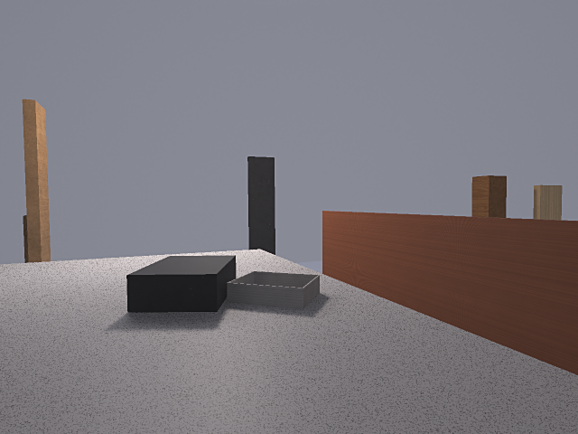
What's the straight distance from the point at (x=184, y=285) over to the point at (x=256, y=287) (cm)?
14
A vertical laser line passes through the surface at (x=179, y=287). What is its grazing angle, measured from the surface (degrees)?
0
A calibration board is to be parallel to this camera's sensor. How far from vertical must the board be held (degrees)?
2
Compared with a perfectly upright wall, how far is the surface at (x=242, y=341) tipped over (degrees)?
90
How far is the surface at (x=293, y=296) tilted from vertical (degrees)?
0
